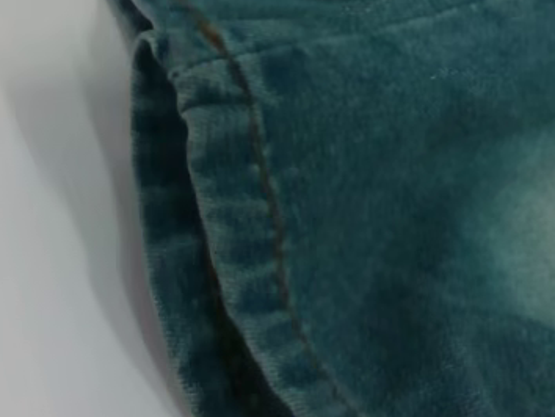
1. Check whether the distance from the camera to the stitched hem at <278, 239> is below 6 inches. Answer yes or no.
No
